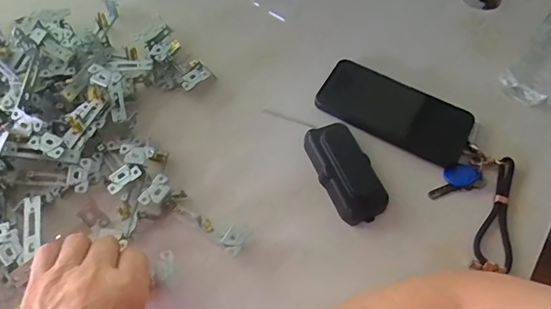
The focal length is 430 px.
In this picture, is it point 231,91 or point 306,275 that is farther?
point 231,91

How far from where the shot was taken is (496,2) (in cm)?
61.6

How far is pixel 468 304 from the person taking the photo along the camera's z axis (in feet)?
0.994

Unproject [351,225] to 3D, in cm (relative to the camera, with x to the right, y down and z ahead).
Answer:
(7.4, 7.0, 41.6)

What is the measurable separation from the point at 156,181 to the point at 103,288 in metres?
0.142

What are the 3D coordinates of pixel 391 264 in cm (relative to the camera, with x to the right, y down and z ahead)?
(10.9, 10.3, 40.2)

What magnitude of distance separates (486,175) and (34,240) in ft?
1.443

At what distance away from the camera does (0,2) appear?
1.750 ft

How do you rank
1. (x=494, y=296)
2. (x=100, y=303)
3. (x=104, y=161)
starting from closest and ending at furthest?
(x=100, y=303) < (x=494, y=296) < (x=104, y=161)

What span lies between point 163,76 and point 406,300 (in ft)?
1.143

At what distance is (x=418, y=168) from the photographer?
17.86 inches

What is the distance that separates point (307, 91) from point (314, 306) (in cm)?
23.0

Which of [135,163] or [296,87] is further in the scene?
[296,87]

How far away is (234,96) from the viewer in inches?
19.13

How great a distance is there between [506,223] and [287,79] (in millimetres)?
272

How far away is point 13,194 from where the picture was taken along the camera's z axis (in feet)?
1.352

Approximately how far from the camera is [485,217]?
1.414 ft

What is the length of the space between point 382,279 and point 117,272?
0.771ft

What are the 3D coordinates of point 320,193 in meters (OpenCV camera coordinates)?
(0.046, 0.039, 0.436)

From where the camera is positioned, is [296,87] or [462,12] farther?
[462,12]

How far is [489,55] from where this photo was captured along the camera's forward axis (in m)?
0.593

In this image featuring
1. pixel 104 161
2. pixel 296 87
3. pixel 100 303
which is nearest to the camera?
pixel 100 303

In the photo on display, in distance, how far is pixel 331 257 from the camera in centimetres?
41.0
